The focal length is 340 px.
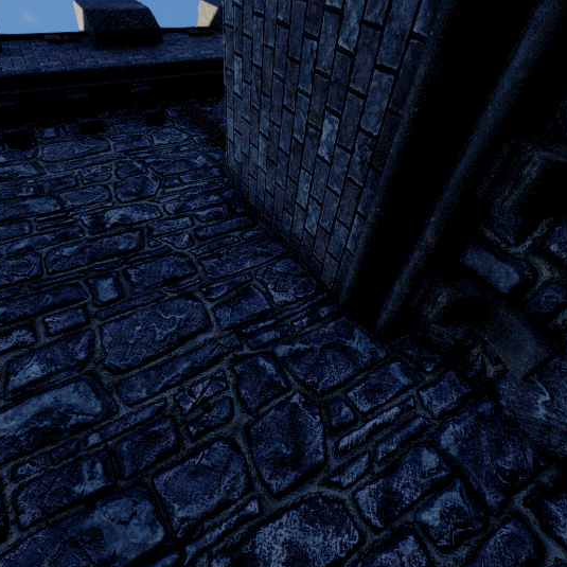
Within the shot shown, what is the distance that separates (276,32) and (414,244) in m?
2.01

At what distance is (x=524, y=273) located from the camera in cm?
224

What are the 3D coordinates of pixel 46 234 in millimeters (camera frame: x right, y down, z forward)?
(-2575, -532, 3574)

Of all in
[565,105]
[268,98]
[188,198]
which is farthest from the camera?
[188,198]

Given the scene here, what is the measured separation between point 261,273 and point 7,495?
8.09ft

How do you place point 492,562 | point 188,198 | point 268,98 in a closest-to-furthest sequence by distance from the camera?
point 492,562
point 268,98
point 188,198

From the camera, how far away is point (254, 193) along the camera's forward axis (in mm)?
3974

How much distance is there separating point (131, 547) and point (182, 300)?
1.81 meters

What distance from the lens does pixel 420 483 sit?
2.36 meters

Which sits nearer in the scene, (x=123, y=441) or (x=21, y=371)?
(x=123, y=441)

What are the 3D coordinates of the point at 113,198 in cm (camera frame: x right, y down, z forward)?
(-211, -106, 410)

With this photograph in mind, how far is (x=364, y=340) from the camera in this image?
10.1 ft

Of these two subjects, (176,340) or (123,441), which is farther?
(176,340)

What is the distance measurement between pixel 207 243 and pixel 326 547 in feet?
9.27

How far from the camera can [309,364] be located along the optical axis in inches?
113

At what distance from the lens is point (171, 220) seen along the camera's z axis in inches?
155

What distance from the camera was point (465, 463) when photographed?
2.48m

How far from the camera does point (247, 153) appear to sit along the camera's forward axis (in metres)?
3.78

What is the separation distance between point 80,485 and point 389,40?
10.6 feet

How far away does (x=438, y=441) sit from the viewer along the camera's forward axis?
2.56 metres

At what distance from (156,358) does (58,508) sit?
1067 mm

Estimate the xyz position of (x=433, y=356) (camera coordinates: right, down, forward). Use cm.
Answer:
(131, 63, 304)
